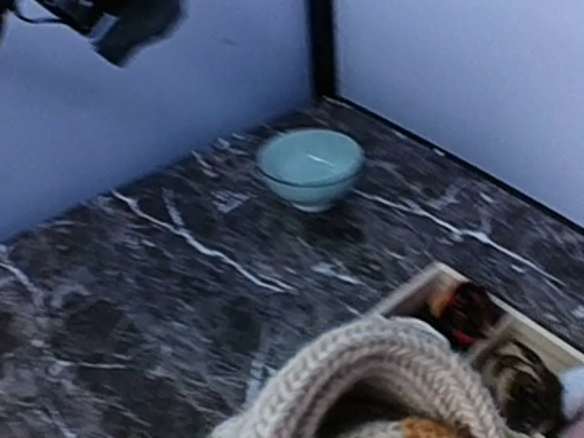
pixel 84,251 range from camera: 57.7 cm.
real distance pixel 231,257 to pixel 206,39: 32.0 cm.
distance pixel 233,191 to pixel 254,132: 13.3 cm.
